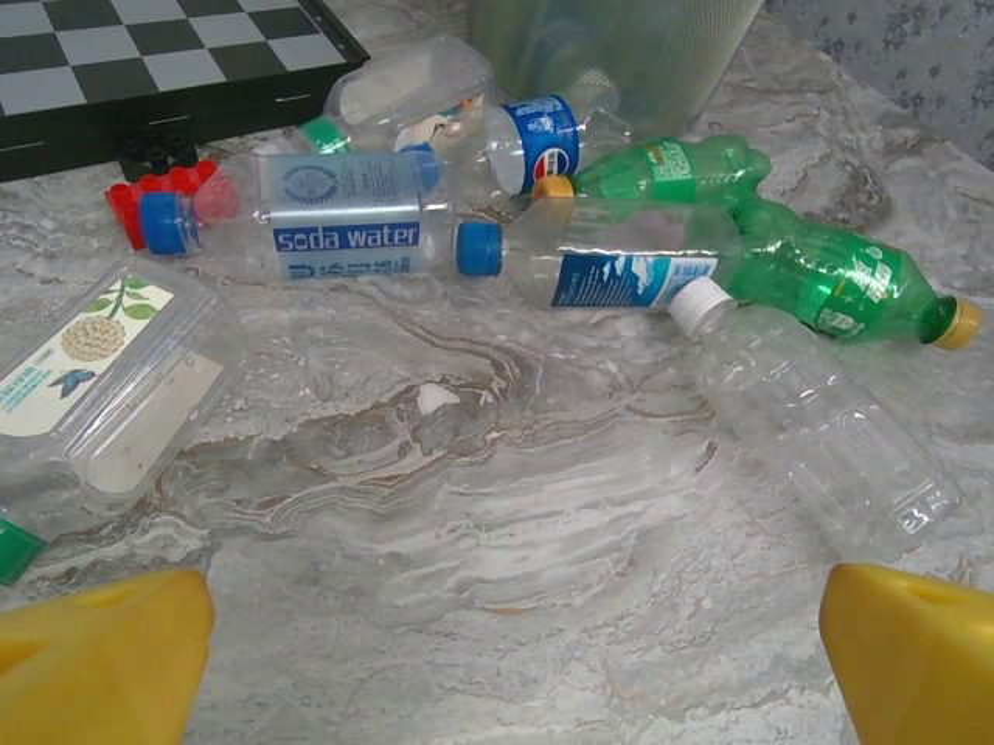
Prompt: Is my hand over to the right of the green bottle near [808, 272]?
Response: No

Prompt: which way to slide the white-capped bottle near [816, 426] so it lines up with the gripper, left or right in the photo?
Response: Left

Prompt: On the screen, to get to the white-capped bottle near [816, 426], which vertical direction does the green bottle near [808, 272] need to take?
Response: Down

